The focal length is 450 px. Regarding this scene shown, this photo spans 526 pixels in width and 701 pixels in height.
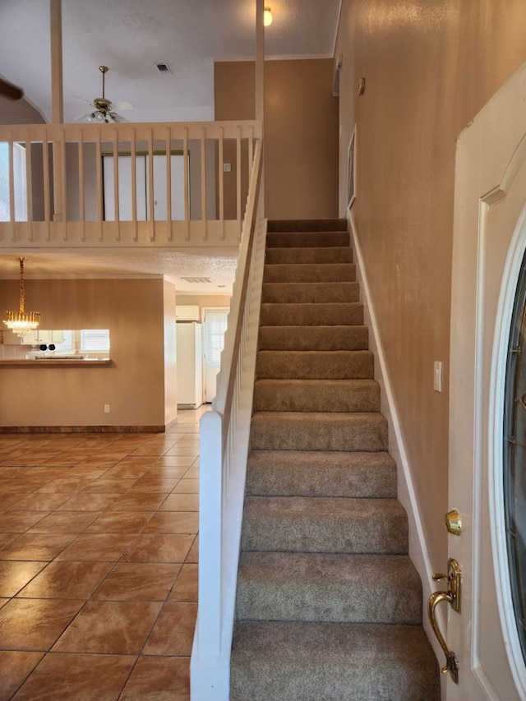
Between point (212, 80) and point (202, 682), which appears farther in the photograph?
point (212, 80)

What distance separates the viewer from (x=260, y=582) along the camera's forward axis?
6.38ft

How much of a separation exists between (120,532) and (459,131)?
319 centimetres

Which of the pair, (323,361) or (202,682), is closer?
(202,682)

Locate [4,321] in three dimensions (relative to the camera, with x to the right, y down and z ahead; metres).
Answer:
(-3.44, -0.38, 6.01)

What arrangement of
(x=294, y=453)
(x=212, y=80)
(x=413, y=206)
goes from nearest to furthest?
(x=413, y=206) < (x=294, y=453) < (x=212, y=80)

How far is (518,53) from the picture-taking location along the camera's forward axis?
104cm

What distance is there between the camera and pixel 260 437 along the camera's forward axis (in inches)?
106

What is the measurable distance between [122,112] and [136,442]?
18.1 ft

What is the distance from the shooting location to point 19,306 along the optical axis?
666 centimetres

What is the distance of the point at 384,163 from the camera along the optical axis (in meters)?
2.75

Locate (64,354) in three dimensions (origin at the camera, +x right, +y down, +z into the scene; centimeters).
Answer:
(-342, 7, 779)

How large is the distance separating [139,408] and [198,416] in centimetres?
167

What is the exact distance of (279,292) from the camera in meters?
3.86

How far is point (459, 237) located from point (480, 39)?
0.67 m

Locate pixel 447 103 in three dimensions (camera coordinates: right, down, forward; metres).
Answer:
(0.64, -0.86, 1.58)

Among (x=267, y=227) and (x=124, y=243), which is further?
(x=267, y=227)

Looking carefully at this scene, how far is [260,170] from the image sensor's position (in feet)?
13.1

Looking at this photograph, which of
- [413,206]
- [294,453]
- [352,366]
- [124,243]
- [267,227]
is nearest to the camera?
[413,206]

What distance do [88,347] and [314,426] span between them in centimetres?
659

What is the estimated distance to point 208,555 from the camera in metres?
1.57

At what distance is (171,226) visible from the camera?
13.5 feet

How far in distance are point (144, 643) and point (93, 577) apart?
740mm
